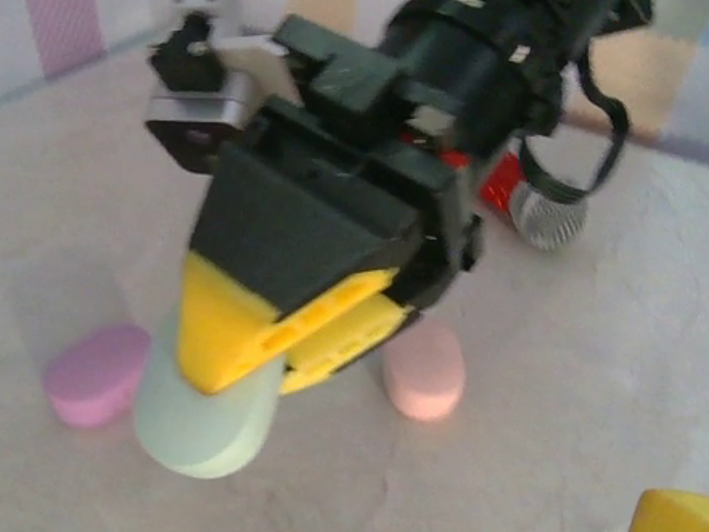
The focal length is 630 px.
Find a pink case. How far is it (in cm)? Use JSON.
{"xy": [423, 372], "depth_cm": 32.5}
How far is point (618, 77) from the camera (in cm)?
62.8
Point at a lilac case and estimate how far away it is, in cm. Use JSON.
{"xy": [98, 375], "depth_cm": 31.1}
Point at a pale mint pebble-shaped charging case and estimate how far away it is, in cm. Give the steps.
Location: (203, 420)
Edge pixels: (142, 380), (270, 423)
Apparent span = √((270 - 142)² + (423 - 380)²) = 135 px
Physical span ≈ 4.3 cm
Depth = focal length × physical span / apparent span = 630 × 4.3 / 135 = 20.1 cm
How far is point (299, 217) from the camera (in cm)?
17.2
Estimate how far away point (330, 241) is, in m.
0.168
